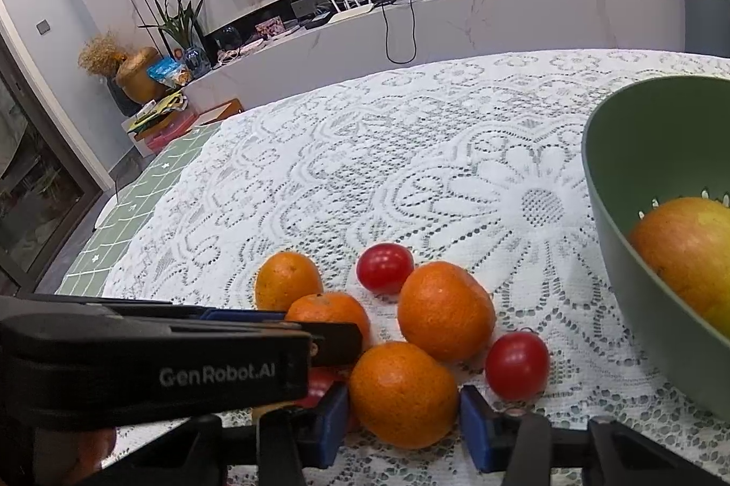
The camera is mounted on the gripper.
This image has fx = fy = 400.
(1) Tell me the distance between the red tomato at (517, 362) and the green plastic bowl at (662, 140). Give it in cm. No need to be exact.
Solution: 15
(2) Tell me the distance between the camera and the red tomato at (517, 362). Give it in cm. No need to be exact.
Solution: 16
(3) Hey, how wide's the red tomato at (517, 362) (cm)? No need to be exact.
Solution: 3
